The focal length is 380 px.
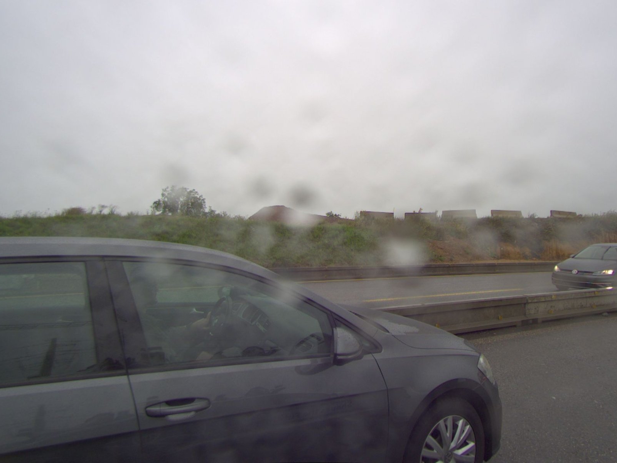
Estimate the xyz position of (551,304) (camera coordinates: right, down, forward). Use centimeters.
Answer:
(467, 135, 717)

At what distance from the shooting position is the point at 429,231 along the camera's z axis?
2784cm

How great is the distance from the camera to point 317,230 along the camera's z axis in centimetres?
2362

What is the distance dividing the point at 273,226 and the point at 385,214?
14.0 m

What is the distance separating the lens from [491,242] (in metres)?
32.6

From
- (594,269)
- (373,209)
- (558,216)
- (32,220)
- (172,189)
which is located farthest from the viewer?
(172,189)

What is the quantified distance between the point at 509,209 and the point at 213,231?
30959 mm

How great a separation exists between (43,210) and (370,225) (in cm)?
1863

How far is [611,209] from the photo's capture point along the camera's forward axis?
124 feet

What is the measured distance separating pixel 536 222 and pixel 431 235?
15.2 meters

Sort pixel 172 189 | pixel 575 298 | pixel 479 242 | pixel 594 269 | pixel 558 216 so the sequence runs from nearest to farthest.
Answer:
pixel 575 298
pixel 594 269
pixel 479 242
pixel 558 216
pixel 172 189

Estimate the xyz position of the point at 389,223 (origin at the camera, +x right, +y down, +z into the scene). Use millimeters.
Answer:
(5893, -529, 27325)

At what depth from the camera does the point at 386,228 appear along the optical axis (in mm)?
26628

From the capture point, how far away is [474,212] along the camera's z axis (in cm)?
3645

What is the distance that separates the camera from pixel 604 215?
37.2m

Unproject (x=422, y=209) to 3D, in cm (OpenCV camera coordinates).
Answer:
(1074, -199, 3542)

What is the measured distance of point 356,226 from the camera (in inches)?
1009

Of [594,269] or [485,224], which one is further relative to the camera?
[485,224]

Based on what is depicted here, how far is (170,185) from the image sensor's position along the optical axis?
66.0 m

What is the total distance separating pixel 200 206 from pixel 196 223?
47.7 m

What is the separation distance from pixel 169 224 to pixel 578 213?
125ft

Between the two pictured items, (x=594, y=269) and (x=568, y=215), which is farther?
(x=568, y=215)

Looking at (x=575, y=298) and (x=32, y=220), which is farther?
(x=32, y=220)
